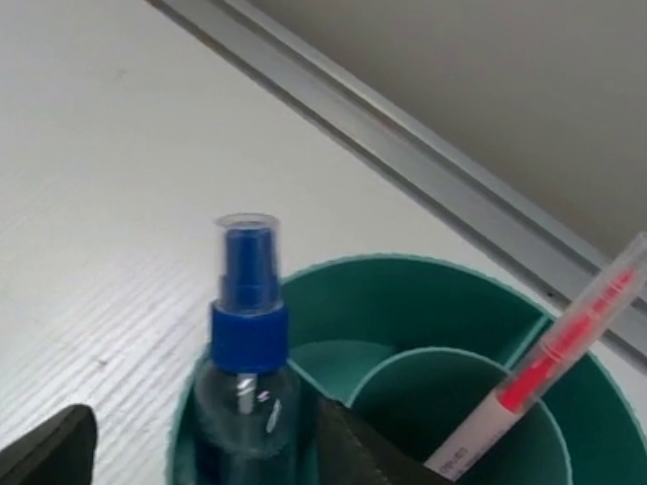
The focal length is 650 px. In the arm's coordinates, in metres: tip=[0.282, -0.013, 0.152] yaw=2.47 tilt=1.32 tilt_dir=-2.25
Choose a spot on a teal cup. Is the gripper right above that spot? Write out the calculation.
Teal cup: pixel (618, 428)
Where the gripper would land: (201, 464)
Gap right in the image ≈ 0.124 m
Gap up in the image ≈ 0.009 m
Image right, in the arm's axes = (cos(yaw), sin(yaw)) = (cos(2.47), sin(2.47)) = (-0.783, 0.622)
Image up, in the arm's axes = (-sin(yaw), cos(yaw)) = (-0.622, -0.783)
Move = gap right × image right + gap up × image up = 0.124 × (-0.783, 0.622) + 0.009 × (-0.622, -0.783) = (-0.103, 0.070) m
Goal = tip + move = (0.282, -0.013) + (-0.103, 0.070) = (0.179, 0.057) m
Distance to move = √((-0.103)² + 0.070²) = 0.125 m
Lined up (within 0.02 m)? 0.125 ≥ 0.02, so no
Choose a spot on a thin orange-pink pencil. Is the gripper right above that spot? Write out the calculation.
Thin orange-pink pencil: pixel (552, 362)
Where the gripper would land: (201, 464)
Gap right in the image ≈ 0.083 m
Gap up in the image ≈ 0.013 m
Image right, in the arm's axes = (cos(yaw), sin(yaw)) = (cos(2.47), sin(2.47)) = (-0.783, 0.622)
Image up, in the arm's axes = (-sin(yaw), cos(yaw)) = (-0.622, -0.783)
Move = gap right × image right + gap up × image up = 0.083 × (-0.783, 0.622) + 0.013 × (-0.622, -0.783) = (-0.073, 0.041) m
Goal = tip + move = (0.282, -0.013) + (-0.073, 0.041) = (0.209, 0.028) m
Distance to move = √((-0.073)² + 0.041²) = 0.084 m
Lined up (within 0.02 m)? 0.084 ≥ 0.02, so no
